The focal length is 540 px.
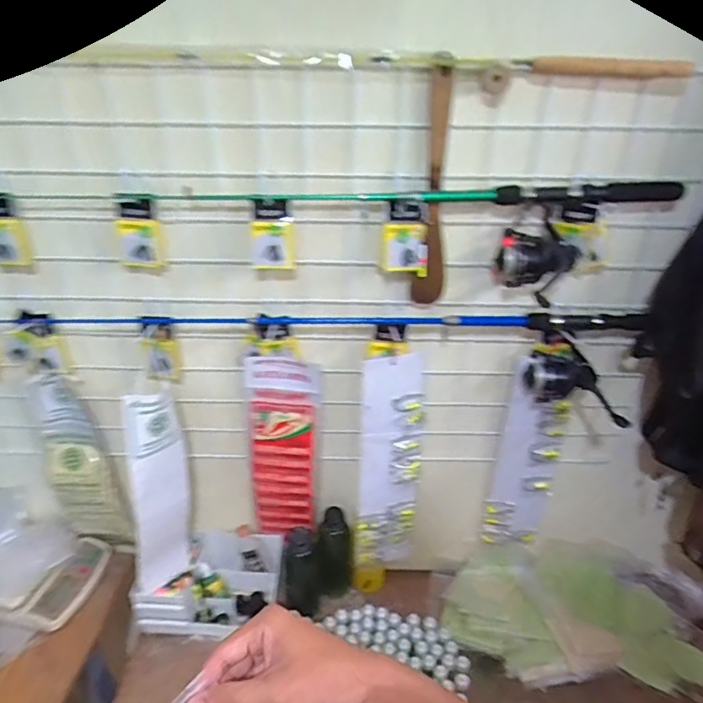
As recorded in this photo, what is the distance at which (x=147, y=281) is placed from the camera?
2.638 ft

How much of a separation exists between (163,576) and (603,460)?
759 mm

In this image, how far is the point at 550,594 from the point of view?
0.989 m

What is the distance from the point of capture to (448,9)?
1.880ft

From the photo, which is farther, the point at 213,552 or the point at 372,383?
the point at 213,552

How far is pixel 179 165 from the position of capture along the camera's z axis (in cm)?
68.2

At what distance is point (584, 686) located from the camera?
0.857 metres

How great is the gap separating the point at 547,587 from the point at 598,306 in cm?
57.5

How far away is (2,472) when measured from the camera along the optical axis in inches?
36.41

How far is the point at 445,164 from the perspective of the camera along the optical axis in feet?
2.280

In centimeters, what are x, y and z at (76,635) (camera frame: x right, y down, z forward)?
(-43.3, 44.8, 85.3)

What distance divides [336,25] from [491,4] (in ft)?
0.546

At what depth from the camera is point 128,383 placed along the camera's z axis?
82.3cm

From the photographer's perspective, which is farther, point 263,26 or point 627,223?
point 627,223

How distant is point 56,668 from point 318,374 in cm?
58.8

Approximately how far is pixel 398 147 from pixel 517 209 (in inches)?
6.67

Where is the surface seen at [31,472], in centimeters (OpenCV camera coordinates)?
(-54.3, 20.5, 92.0)

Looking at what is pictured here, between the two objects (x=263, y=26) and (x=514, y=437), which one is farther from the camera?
(x=514, y=437)

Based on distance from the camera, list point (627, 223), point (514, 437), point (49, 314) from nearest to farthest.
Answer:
point (627, 223), point (49, 314), point (514, 437)

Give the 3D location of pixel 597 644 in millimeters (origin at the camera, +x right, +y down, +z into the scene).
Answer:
(409, 488, 902)

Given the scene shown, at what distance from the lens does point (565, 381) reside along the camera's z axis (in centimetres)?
77.6

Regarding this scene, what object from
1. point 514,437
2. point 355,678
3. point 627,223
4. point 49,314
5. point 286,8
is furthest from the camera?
point 514,437

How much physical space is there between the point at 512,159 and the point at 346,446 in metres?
0.496
